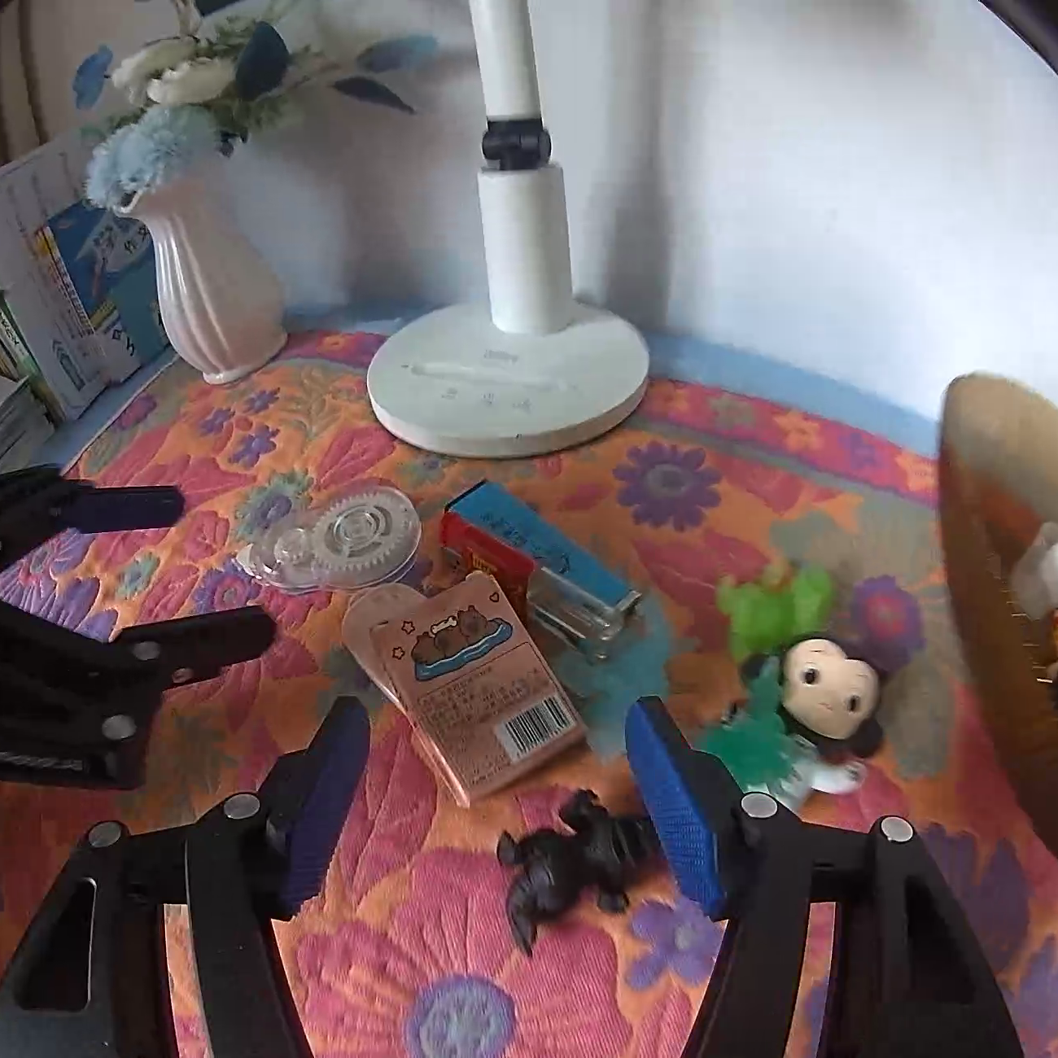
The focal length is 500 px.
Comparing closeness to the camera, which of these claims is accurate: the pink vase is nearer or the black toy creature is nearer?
the black toy creature is nearer
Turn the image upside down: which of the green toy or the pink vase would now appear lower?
the pink vase
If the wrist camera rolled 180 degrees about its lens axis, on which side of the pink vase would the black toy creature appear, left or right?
left
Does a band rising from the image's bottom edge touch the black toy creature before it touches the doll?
yes
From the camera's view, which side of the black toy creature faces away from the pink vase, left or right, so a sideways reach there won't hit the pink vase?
right
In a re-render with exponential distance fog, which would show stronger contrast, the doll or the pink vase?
the doll
